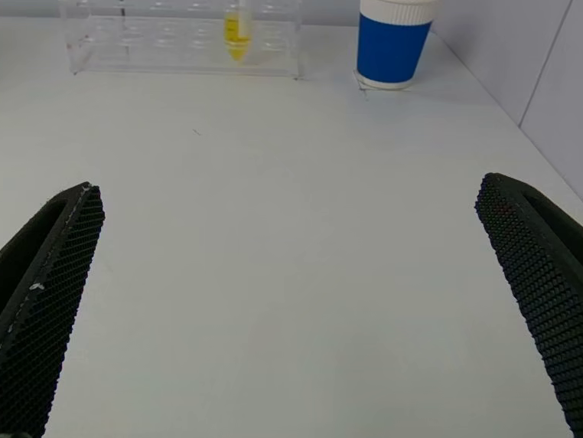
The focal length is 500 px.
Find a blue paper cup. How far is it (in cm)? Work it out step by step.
Pixel: (395, 17)
Endpoints: (359, 32), (426, 35)
Size in the image = sqrt((426 - 359)^2 + (35 - 32)^2) = 67 px
Real size ≈ 6.3 cm
Distance = focal length * real size / size in the image = 500 * 6.3 / 67 = 47.0 cm
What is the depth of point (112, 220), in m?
0.33
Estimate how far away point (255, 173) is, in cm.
38.2
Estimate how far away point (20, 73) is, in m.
0.51
